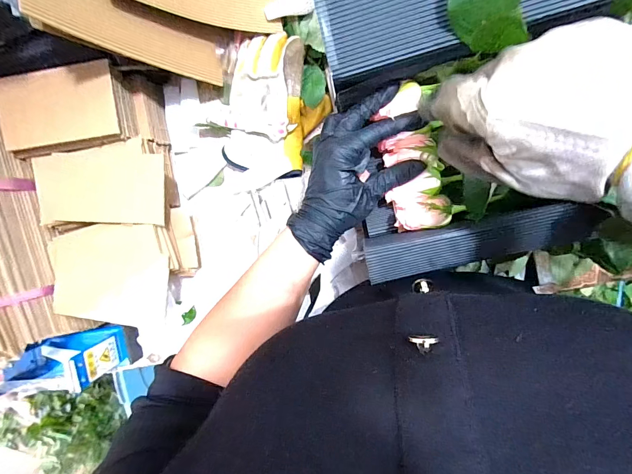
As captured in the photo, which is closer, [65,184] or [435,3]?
[435,3]

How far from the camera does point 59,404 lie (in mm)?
1568

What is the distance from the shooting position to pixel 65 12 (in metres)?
0.299

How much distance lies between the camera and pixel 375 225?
1.123 ft

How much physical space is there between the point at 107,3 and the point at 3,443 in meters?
2.303

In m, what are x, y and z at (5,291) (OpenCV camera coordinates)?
(-0.329, 0.058, 0.358)

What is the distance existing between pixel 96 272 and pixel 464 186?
436 millimetres

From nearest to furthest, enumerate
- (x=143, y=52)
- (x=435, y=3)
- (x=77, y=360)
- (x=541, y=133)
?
(x=541, y=133)
(x=435, y=3)
(x=143, y=52)
(x=77, y=360)

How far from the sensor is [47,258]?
419mm

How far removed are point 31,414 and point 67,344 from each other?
1.689 meters

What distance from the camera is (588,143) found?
15.8cm

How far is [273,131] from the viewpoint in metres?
0.443

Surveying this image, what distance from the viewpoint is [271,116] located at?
1.479ft

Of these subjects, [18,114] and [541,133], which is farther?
[18,114]

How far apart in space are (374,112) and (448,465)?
275mm

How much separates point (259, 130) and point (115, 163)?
0.667 feet

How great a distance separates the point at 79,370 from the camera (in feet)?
1.355

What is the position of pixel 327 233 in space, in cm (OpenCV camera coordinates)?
(1.1, -0.3, 30.7)

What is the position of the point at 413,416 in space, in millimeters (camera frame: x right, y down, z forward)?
(41, 74, 141)

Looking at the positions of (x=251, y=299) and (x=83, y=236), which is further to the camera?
(x=83, y=236)

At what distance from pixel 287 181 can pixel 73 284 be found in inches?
11.63

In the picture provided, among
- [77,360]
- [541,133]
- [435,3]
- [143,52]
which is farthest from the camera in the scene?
[77,360]

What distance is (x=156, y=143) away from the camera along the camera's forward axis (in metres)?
0.439
